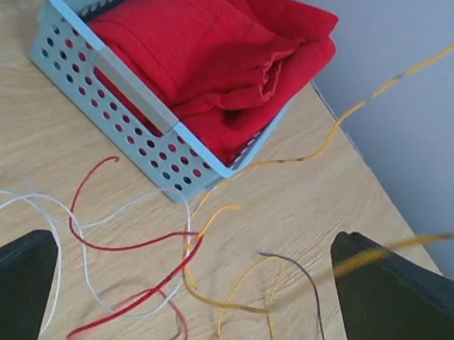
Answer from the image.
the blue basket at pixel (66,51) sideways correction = left by 0.095 metres
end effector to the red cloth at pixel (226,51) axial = 0.342 metres
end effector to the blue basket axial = 0.249 metres
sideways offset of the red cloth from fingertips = right by 0.044 metres
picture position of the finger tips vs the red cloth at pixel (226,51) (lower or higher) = lower
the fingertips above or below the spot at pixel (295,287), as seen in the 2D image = above
